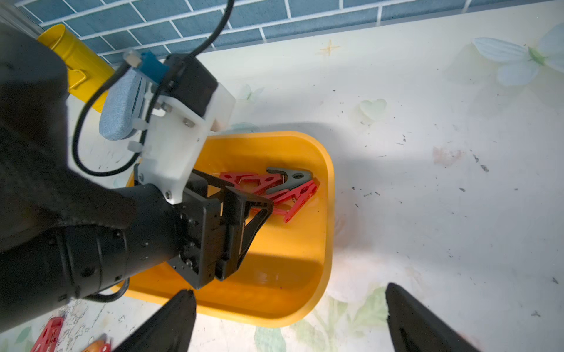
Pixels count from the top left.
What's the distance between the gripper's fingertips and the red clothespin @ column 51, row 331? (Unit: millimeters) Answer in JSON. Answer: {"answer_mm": 384}
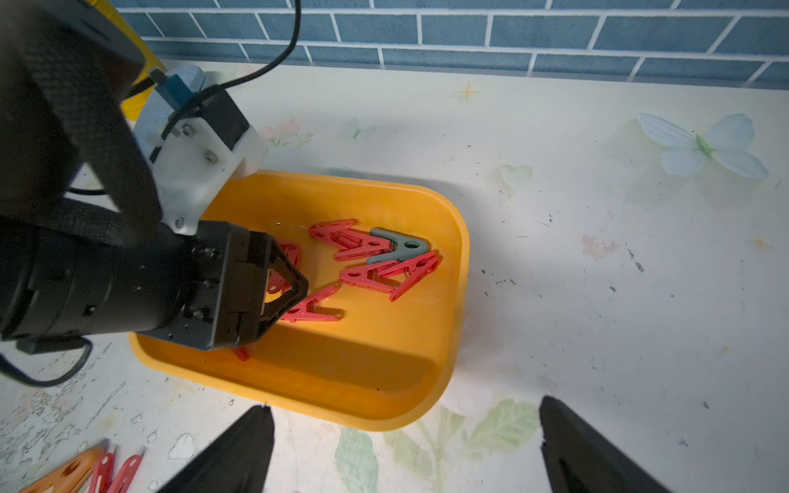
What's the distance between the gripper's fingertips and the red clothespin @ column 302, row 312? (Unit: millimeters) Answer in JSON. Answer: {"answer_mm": 178}
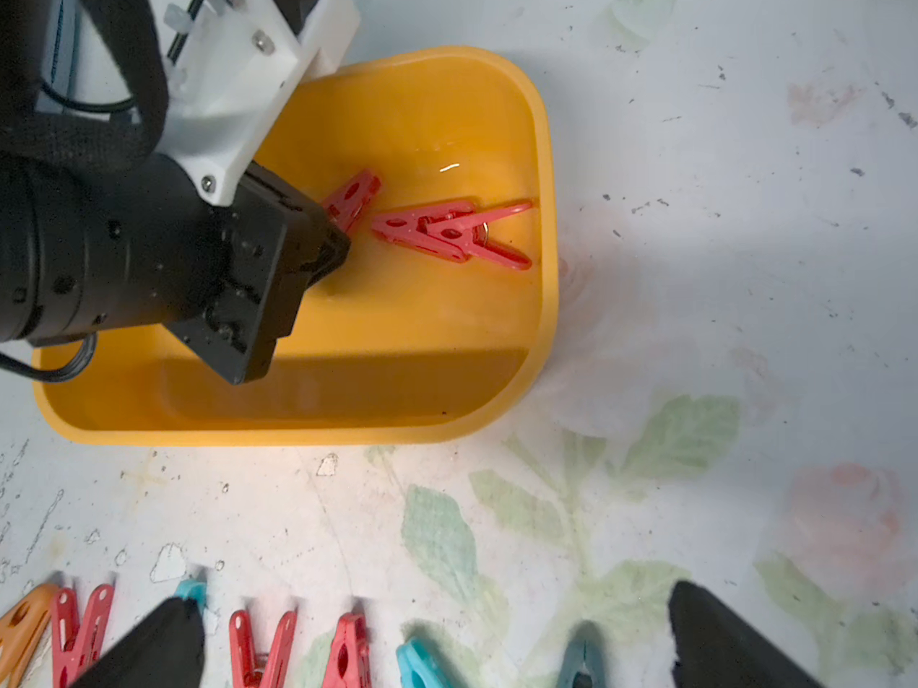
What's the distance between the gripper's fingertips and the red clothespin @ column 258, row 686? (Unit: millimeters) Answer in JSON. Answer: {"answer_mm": 177}
